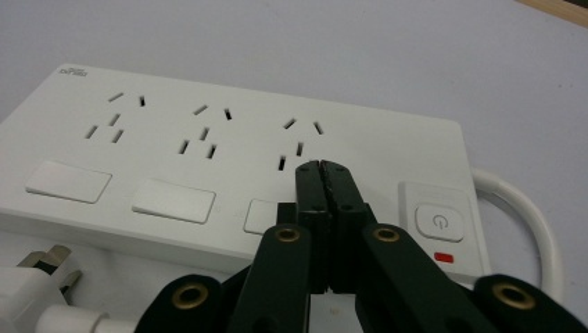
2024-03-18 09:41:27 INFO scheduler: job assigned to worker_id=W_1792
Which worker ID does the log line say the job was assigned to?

The job was assigned to worker W_1792.

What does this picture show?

A black gripper reaches over a white power strip on a pale surface, with a white plug lying at the lower left.

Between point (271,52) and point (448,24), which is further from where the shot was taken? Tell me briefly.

Point (448,24) sits farther back.

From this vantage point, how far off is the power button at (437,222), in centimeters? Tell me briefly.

Close to 11.4 cm.

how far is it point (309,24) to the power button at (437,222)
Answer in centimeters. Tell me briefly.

Somewhere around 18.5 cm.

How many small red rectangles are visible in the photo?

There is one small red rectangle.

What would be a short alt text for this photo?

Black gripper above a white power strip

